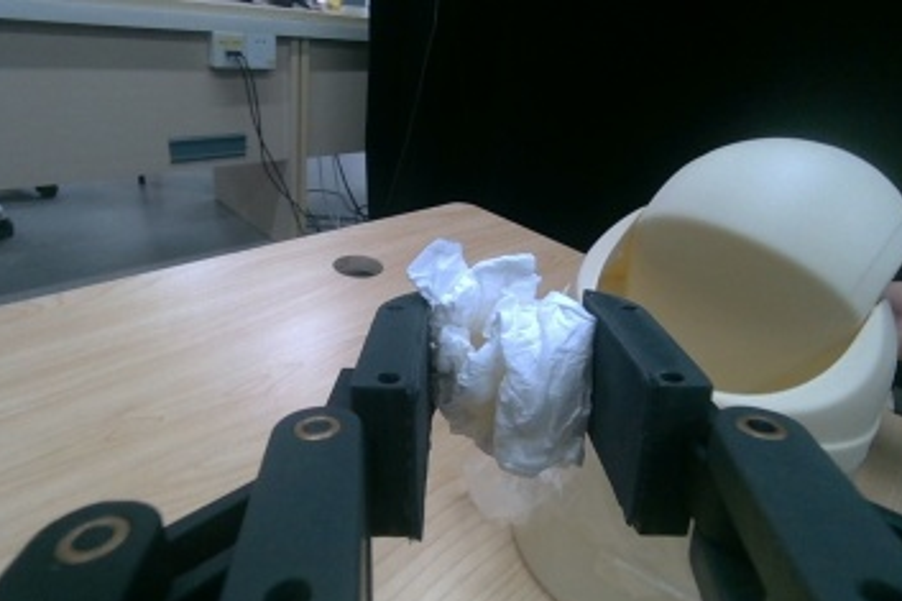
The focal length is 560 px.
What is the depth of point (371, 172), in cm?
173.9
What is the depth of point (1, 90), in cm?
119.0
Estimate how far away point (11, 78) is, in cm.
119.2
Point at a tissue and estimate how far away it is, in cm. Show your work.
Pixel: (512, 338)
Endpoints: (492, 258), (541, 473)
Size in the image = √((541 − 492)² + (473 − 258)²) = 221 px
Physical size ≈ 3.8 cm
Depth = focal length × physical size ÷ size in the image = 560 × 3.8 ÷ 221 = 9.6 cm
